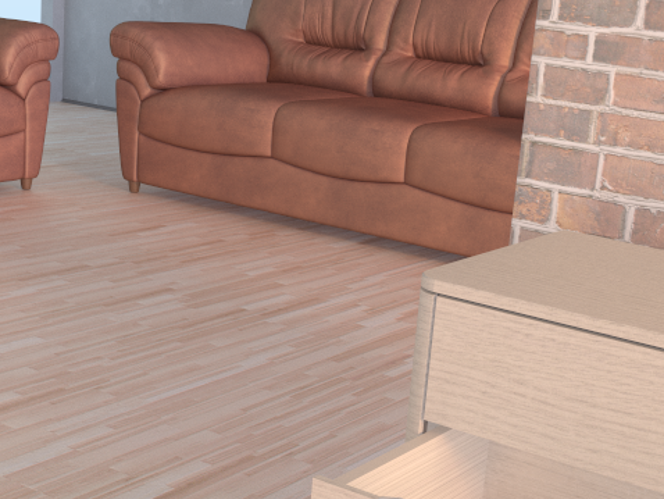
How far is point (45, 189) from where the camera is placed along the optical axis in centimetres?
478

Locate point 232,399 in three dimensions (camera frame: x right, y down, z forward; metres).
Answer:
(-0.22, 0.33, 2.68)

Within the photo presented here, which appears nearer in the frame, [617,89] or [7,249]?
[617,89]

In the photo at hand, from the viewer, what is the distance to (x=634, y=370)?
1.21 m

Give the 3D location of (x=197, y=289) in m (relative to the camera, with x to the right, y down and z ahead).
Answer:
(-0.38, 0.12, 3.54)

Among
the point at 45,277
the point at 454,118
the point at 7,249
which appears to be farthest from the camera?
the point at 454,118

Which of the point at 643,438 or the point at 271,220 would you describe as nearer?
the point at 643,438

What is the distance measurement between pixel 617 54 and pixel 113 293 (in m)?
2.07

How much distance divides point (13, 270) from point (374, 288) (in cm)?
106

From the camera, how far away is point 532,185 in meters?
1.74

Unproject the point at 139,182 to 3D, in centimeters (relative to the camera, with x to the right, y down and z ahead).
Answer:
(-75, -26, 486)

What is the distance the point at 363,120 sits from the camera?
4.19 metres

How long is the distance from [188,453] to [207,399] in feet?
1.01

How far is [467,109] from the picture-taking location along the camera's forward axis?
4611 mm

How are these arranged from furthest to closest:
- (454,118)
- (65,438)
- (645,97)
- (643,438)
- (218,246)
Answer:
(454,118) > (218,246) > (65,438) > (645,97) > (643,438)

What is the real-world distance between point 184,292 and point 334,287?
1.54 feet

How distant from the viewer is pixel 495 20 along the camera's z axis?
4628 mm

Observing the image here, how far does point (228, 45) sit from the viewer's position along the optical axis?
5.00 meters

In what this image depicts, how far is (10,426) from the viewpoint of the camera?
243 centimetres

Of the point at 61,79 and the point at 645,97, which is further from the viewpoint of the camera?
the point at 61,79

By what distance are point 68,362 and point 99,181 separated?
230cm

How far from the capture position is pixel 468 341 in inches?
51.5

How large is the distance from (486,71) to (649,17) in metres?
3.01
